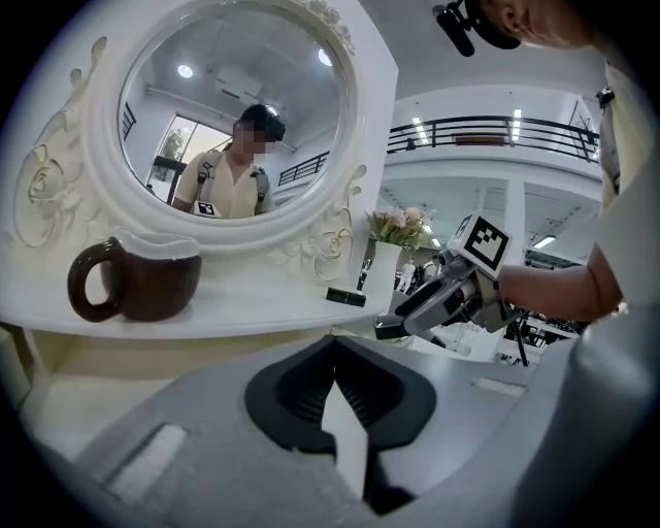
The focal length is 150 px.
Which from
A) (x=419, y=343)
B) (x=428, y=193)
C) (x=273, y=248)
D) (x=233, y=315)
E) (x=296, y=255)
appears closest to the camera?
(x=233, y=315)

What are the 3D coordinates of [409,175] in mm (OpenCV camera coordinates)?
(1238, -1387, 2189)

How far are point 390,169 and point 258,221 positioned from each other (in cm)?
292.8

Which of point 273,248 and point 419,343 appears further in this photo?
point 419,343

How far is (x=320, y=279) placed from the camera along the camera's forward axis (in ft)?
1.146

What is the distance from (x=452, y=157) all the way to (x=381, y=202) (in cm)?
188.2

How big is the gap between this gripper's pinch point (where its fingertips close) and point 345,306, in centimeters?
16.4

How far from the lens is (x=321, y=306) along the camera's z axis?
24.5cm

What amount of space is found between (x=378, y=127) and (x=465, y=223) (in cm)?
49.7

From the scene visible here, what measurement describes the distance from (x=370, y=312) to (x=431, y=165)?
269.5cm

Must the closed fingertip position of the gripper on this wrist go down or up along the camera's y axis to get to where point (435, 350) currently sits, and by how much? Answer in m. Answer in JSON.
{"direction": "down", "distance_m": 0.178}

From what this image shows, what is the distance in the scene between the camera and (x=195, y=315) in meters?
0.121

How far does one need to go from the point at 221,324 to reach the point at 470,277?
11.48 inches

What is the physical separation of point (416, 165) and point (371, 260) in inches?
100.93

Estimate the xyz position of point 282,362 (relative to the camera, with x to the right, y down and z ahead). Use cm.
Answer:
(-2.5, 5.0, 6.7)

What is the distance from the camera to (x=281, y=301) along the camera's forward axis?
223 millimetres

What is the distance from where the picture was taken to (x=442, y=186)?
6.943ft

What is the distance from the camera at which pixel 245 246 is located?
0.706 ft

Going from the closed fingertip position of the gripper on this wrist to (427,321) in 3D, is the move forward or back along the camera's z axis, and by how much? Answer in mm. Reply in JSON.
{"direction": "forward", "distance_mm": 69}

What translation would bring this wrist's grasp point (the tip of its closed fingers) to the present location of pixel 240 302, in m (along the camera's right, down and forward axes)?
(-0.127, 0.000, 0.070)

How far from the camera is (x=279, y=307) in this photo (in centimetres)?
20.3

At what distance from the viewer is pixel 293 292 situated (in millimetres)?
276

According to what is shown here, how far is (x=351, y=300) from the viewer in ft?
0.926

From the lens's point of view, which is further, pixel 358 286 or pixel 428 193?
pixel 428 193

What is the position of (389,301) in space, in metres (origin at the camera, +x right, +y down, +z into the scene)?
(0.163, 0.117, 0.430)

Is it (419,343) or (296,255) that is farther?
(419,343)

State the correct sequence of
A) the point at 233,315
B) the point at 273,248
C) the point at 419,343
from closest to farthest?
1. the point at 233,315
2. the point at 273,248
3. the point at 419,343
